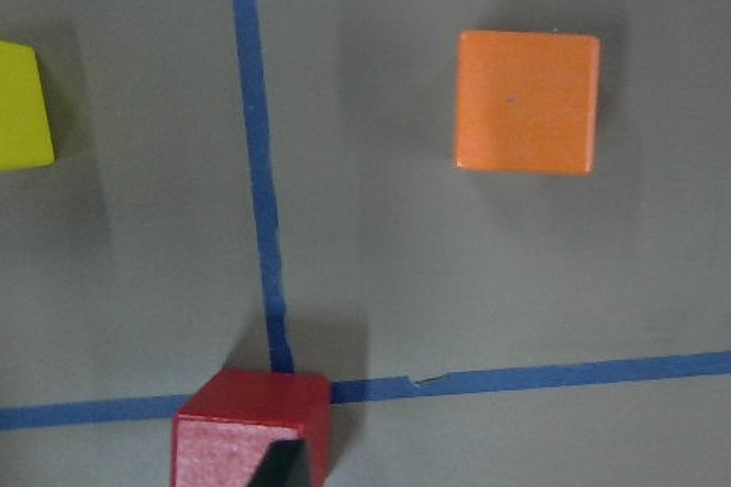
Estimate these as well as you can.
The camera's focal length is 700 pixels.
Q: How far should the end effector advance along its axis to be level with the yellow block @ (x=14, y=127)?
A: 11.5 centimeters forward.
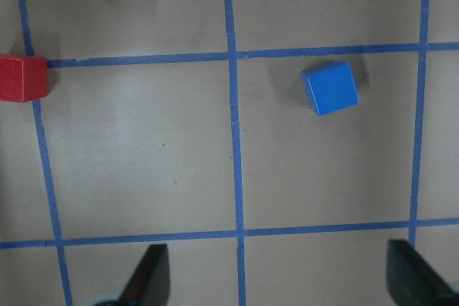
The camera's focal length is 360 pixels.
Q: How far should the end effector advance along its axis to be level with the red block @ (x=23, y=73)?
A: 23.7 centimeters forward.
